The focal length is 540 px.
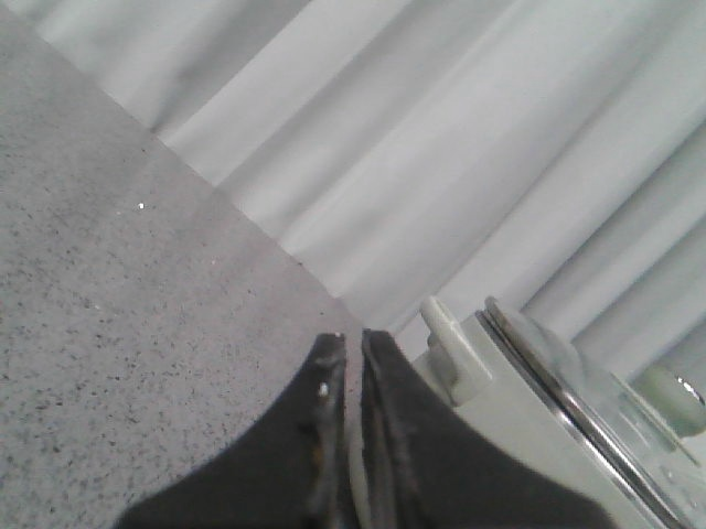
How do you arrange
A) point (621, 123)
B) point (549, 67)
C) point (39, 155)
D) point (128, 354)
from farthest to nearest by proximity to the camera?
point (621, 123)
point (549, 67)
point (39, 155)
point (128, 354)

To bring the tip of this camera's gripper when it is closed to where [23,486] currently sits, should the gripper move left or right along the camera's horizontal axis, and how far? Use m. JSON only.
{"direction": "left", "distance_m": 0.113}

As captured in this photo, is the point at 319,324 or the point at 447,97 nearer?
the point at 319,324

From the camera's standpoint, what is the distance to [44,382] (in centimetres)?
23.1

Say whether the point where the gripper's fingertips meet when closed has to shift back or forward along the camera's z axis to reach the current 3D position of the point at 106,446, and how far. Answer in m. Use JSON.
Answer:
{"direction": "forward", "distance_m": 0.114}

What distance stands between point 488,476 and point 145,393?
0.251 m

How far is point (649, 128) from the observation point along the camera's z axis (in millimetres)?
682

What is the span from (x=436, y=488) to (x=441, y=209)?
628mm

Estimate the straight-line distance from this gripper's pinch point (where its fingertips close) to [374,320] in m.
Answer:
0.612

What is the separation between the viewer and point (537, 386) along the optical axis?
28.5cm

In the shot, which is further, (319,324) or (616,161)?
(616,161)

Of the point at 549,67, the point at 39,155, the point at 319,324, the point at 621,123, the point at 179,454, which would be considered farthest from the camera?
the point at 621,123

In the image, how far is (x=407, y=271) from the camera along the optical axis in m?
0.701

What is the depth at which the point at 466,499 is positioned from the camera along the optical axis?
0.181 ft

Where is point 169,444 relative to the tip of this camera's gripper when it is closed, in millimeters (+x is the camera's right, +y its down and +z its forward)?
(-88, 63, 145)

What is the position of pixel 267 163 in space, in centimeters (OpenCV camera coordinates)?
(-10.6, -9.7, 66.9)

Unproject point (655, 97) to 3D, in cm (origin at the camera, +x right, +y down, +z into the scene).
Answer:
(37.1, -17.9, 67.6)

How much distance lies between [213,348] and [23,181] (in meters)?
0.158

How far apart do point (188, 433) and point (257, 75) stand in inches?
17.87

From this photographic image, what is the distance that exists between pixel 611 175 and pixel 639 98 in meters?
0.098

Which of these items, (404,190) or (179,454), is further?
(404,190)

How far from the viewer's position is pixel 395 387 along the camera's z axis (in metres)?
0.087

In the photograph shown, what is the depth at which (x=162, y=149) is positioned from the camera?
2.040 feet

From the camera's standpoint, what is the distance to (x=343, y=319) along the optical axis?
66.2cm

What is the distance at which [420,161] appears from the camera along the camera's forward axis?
66.9cm

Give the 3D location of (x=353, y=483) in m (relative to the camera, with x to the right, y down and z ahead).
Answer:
(0.000, 0.145, 0.330)

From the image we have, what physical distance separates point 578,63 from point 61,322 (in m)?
0.596
